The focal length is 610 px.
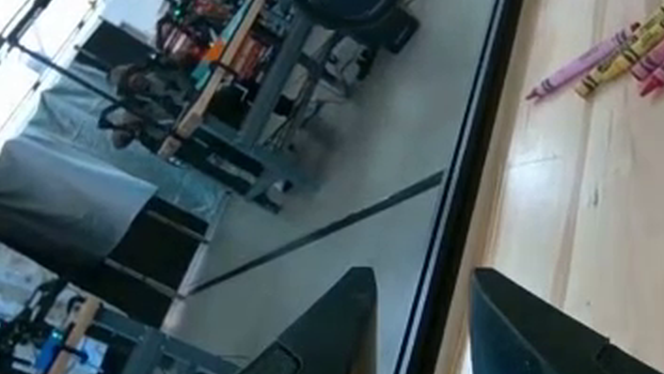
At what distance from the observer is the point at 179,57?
11.033 feet

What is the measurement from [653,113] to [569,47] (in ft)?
0.402

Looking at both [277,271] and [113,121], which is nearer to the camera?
[113,121]

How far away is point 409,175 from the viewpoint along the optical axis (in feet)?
8.939

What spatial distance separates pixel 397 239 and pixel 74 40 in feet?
7.783

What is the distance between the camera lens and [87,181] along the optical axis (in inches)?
109.77

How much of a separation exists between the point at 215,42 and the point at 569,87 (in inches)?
123.04

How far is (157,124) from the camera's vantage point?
3298mm

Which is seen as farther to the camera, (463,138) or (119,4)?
(119,4)

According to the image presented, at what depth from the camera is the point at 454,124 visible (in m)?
2.590

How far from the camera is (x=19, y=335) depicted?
2194mm

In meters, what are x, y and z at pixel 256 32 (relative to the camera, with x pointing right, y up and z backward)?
(-0.405, 0.839, -3.362)

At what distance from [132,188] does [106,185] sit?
12.5cm

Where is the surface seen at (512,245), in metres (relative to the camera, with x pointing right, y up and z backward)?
(0.112, -0.036, -0.370)

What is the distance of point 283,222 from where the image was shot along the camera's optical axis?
3864 millimetres

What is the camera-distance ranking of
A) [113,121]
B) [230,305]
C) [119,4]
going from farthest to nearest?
[230,305] → [119,4] → [113,121]

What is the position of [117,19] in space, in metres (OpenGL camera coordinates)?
(-1.182, 0.926, -3.456)

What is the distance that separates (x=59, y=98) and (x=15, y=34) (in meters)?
0.663

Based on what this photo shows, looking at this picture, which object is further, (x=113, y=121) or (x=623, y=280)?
(x=113, y=121)

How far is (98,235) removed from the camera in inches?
109.09

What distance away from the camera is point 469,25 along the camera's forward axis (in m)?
3.012

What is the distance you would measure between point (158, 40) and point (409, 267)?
195.6 centimetres

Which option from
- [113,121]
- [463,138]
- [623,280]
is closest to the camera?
[623,280]
